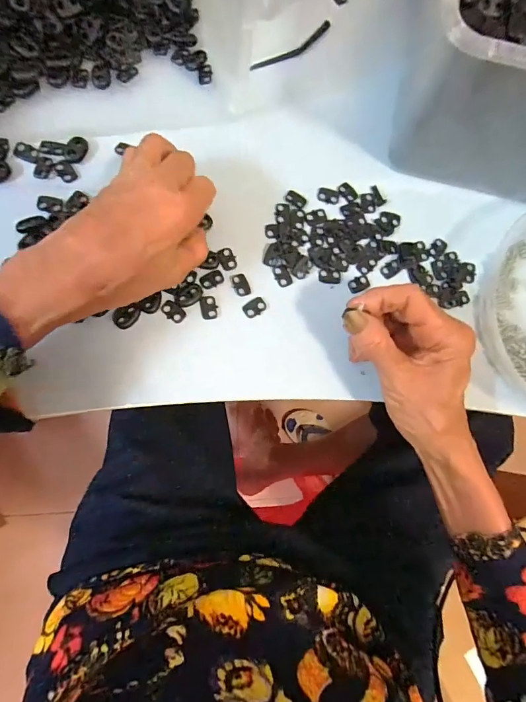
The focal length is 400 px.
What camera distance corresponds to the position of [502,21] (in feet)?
0.927

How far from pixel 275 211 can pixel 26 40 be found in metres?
0.222

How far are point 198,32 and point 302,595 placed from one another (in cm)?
47.1

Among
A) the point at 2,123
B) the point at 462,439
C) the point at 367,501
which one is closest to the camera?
the point at 462,439

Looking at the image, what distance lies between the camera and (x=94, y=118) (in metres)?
0.319

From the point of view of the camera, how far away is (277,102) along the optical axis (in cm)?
34.8

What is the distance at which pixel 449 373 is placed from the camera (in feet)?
0.846

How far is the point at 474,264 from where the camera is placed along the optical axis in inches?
13.47

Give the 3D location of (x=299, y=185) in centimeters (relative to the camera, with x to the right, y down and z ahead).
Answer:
(3.1, -14.0, 33.8)

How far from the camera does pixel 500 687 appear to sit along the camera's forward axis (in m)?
0.280

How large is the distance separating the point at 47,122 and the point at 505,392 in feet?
1.387

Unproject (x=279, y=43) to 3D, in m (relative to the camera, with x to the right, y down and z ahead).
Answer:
(0.015, -0.271, 0.352)

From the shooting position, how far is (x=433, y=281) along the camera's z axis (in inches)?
13.29

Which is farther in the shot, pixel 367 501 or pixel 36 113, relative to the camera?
pixel 367 501

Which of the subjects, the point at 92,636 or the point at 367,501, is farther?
the point at 367,501

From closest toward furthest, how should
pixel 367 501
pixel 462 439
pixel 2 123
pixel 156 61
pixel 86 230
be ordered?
pixel 86 230 < pixel 462 439 < pixel 2 123 < pixel 156 61 < pixel 367 501

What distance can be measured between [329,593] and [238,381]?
0.644ft

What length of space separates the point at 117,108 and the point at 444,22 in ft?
0.793

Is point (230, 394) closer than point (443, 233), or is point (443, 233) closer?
point (230, 394)

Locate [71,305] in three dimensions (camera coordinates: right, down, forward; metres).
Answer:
(-0.112, -0.026, 0.233)

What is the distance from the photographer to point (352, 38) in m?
0.358

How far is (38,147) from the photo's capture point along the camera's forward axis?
1.008 feet

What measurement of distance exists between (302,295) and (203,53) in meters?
0.221
